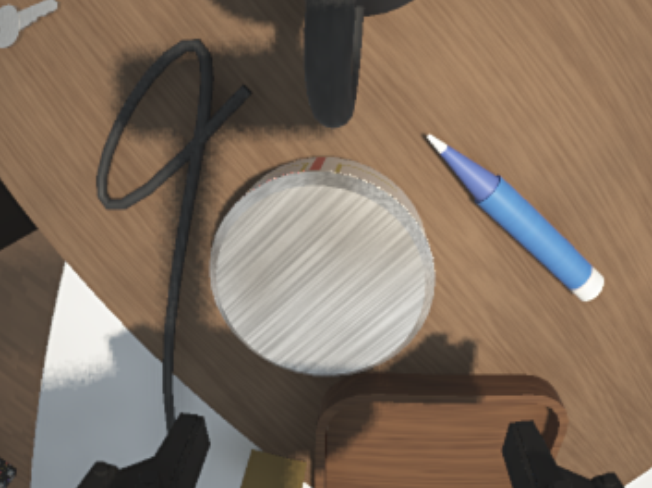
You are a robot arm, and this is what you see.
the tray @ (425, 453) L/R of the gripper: right
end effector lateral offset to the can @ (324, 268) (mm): 12 left
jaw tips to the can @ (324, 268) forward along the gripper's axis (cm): 5
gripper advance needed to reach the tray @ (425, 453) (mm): 73
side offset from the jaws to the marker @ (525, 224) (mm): 66 right
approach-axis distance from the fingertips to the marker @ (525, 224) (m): 0.07
